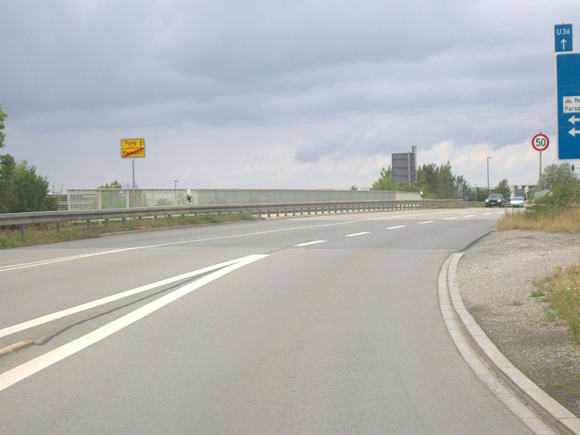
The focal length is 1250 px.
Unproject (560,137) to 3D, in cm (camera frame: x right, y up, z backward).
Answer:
(883, 259, -4109)

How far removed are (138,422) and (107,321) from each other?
661 cm

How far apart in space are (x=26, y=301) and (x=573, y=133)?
26628 millimetres

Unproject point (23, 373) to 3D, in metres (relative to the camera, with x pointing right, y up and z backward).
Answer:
(-2.31, -1.34, -10.85)

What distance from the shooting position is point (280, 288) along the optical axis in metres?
19.7

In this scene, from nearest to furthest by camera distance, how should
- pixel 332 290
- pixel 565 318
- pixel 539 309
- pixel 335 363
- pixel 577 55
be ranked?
1. pixel 335 363
2. pixel 565 318
3. pixel 539 309
4. pixel 332 290
5. pixel 577 55

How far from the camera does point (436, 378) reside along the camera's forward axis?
10.7 meters

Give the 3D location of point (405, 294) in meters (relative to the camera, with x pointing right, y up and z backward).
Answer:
(1.72, -1.13, -18.74)

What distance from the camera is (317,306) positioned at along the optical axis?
16884 millimetres

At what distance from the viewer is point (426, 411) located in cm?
904

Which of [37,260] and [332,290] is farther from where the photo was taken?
[37,260]

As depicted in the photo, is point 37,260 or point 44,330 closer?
point 44,330

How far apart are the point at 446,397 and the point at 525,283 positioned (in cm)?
986

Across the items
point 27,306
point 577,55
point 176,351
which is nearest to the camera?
point 176,351

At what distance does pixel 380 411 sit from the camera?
900 cm

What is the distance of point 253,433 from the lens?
8.22m

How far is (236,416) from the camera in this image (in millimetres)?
8759

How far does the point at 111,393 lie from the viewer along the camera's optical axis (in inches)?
382

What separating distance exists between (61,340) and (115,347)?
87 cm

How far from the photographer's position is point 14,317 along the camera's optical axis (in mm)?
15687

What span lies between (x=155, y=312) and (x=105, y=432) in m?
7.85

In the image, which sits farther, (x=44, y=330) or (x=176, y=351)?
(x=44, y=330)

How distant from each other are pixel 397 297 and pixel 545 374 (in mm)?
7820
